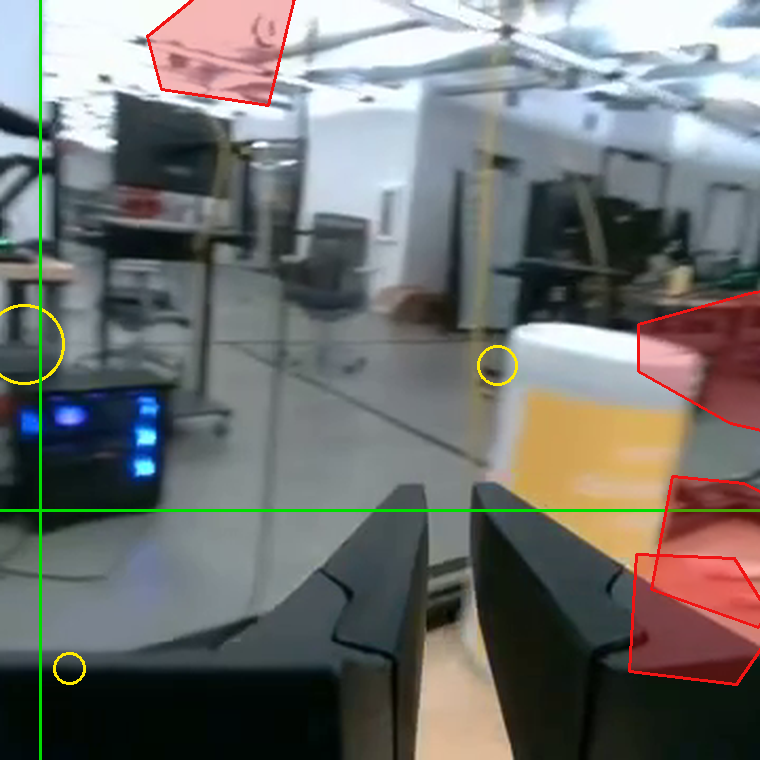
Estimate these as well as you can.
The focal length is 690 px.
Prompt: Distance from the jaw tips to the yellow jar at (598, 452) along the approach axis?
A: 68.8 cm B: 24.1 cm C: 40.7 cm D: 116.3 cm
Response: B

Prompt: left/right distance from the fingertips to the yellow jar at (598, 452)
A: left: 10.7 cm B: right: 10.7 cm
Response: B

